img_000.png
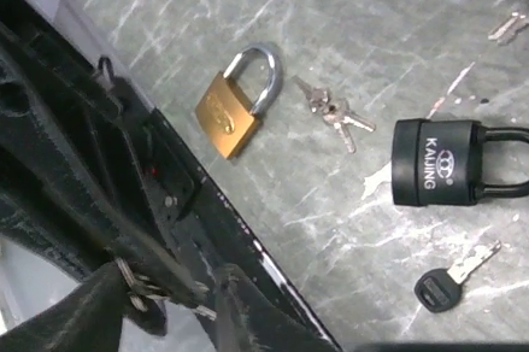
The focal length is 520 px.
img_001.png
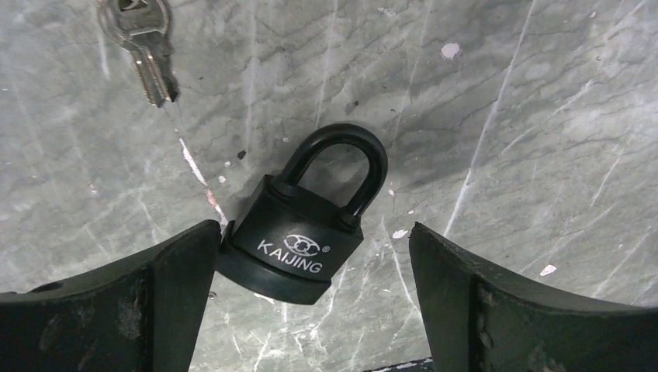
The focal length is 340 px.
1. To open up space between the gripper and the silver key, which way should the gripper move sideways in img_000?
left
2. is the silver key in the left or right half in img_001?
left
